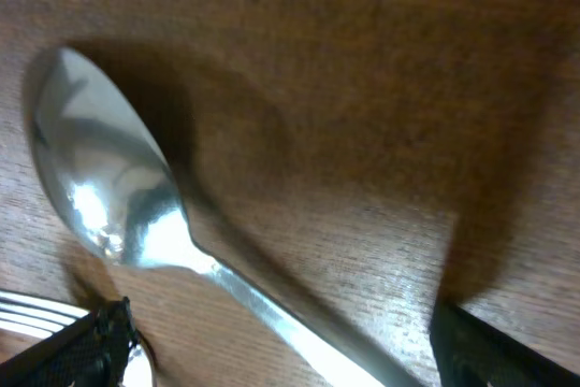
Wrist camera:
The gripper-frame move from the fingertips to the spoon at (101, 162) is 4.5 cm left, 4.1 cm up and 1.1 cm forward.
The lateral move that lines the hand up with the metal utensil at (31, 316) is 9.5 cm left.
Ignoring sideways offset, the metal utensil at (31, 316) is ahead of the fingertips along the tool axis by 2.9 cm.
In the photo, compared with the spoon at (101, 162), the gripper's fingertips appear lower.
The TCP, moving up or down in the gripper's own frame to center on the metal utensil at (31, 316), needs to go 2.8 cm down.
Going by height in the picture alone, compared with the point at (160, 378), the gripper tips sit higher.
